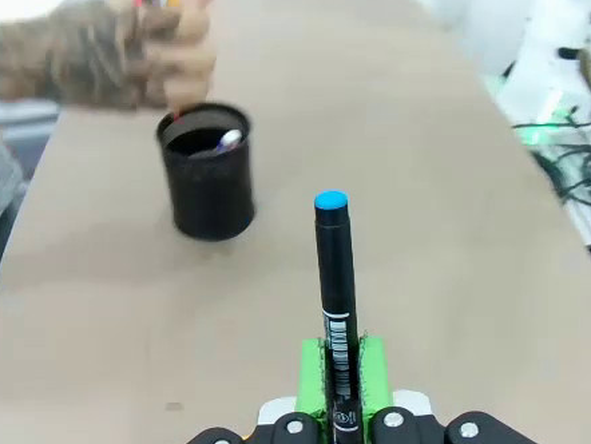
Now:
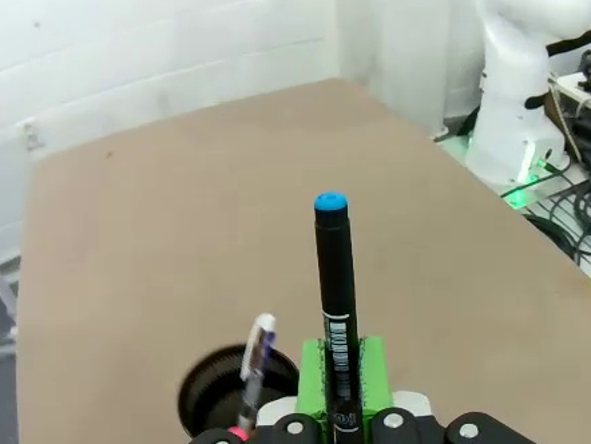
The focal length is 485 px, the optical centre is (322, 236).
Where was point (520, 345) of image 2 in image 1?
[459, 204]
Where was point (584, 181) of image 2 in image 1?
out of view
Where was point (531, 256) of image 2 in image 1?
[502, 151]
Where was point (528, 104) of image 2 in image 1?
[561, 53]
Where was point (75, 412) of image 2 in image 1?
[90, 154]
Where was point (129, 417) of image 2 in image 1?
[129, 164]
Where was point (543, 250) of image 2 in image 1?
[515, 152]
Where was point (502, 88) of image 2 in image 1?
[540, 33]
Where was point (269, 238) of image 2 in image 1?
[290, 80]
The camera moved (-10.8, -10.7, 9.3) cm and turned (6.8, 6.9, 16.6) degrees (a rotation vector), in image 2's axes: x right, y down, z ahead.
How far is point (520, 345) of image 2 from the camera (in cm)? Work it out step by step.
In image 1: (459, 204)
Lens distortion: too large to triangulate
Depth: about 41.7 cm
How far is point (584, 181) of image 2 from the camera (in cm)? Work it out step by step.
In image 1: out of view, so can't triangulate
Depth: about 82.4 cm
